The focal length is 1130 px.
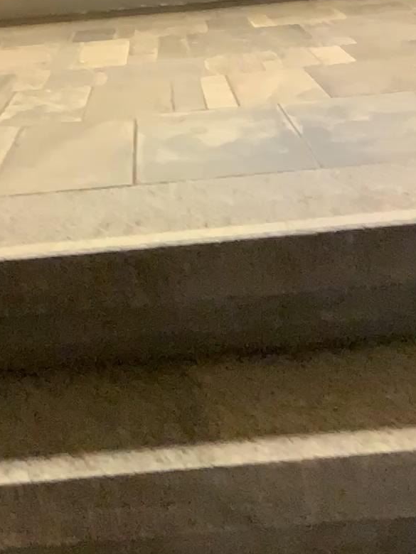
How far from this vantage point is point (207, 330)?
1.44m

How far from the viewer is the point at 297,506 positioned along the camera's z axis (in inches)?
46.2

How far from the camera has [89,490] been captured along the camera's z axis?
116 centimetres

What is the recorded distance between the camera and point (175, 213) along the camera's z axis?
1.51m

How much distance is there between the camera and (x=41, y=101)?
243cm

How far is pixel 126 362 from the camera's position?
1.44 meters

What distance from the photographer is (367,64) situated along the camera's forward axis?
8.40 feet
